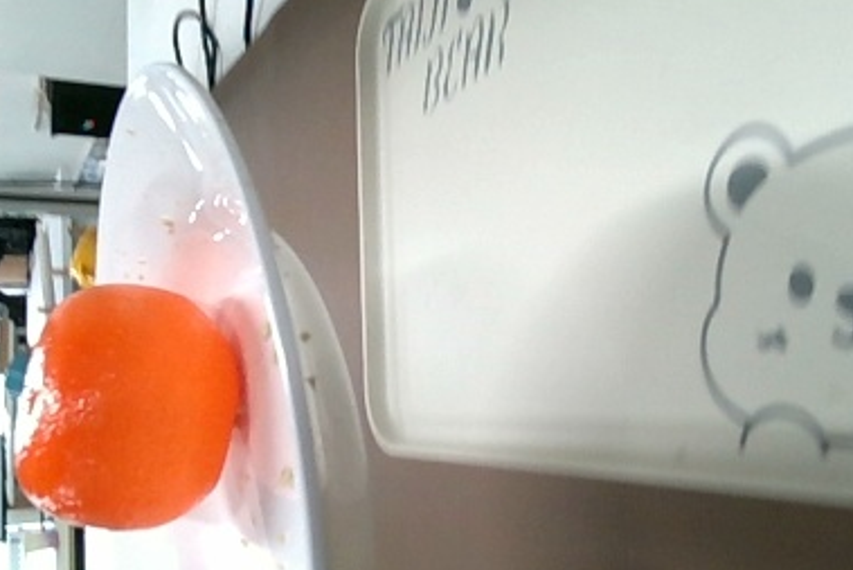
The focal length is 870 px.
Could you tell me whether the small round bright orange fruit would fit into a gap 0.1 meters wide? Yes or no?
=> Yes
